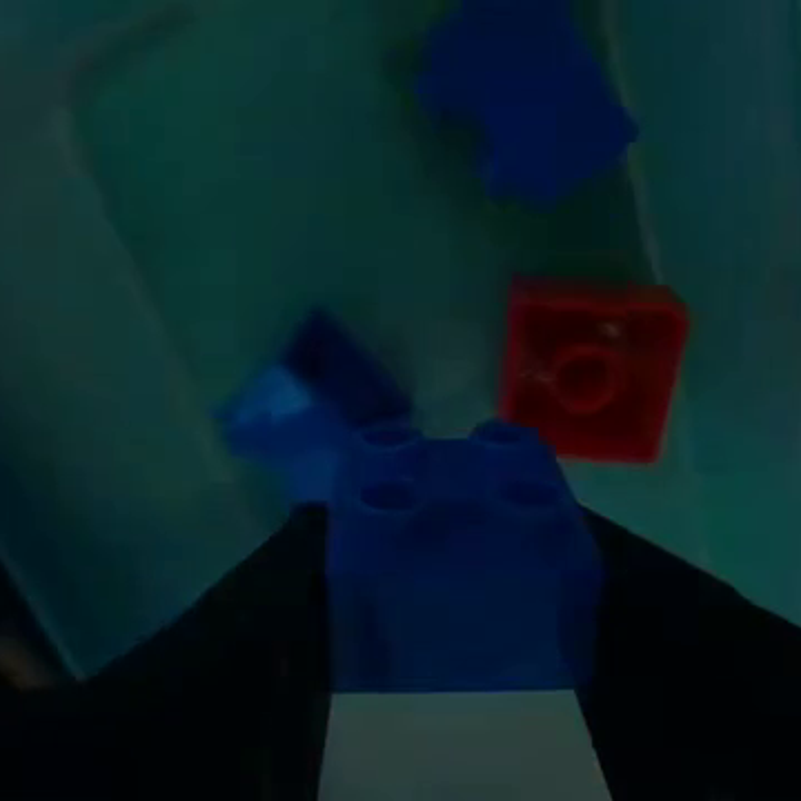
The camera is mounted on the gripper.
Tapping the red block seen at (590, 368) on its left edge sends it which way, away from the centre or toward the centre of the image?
away from the centre
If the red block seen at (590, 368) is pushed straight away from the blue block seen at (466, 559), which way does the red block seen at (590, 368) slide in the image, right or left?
right
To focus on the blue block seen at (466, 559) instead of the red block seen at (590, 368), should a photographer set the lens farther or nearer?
nearer
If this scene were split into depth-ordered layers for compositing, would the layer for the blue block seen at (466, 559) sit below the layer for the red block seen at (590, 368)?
no
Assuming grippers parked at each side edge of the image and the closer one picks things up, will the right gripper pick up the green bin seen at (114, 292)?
no
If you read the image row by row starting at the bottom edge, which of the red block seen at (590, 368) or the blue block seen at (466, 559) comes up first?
the blue block
